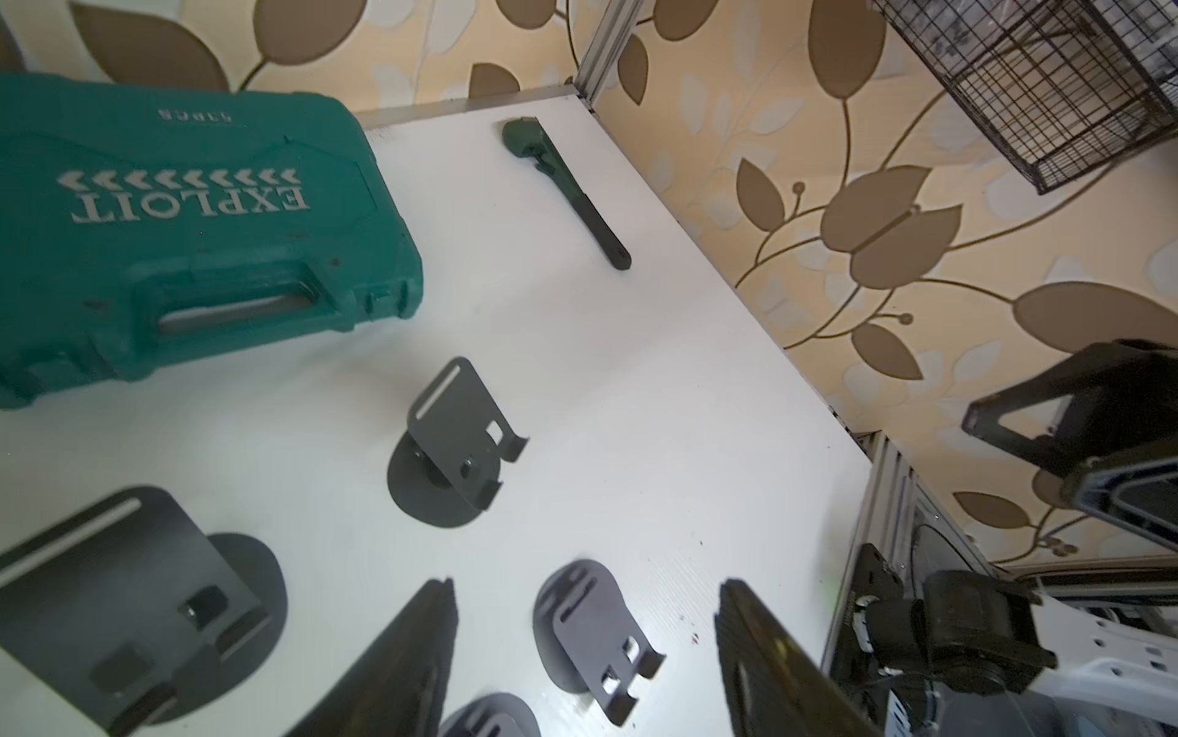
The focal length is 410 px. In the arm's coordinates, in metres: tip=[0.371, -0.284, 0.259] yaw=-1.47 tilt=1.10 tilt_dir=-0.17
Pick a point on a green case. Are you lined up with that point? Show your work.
Green case: pixel (202, 226)
Going straight down, the gripper lands at: (418, 631)
Error right in the picture ≈ -0.187 m
Error up in the picture ≈ 0.207 m
Picture right, in the arm's axes = (cos(yaw), sin(yaw)) = (cos(-1.47), sin(-1.47)) = (0.101, -0.995)
Picture up, in the arm's axes = (-sin(yaw), cos(yaw)) = (0.995, 0.101)
Move = error right × picture right + error up × picture up = -0.187 × (0.101, -0.995) + 0.207 × (0.995, 0.101) = (0.187, 0.207) m
New position = tip + move = (0.371, -0.284) + (0.187, 0.207) = (0.558, -0.077) m
Distance to move = √(0.187² + 0.207²) = 0.279 m
Lined up (within 0.02 m)? 0.279 ≥ 0.02, so no
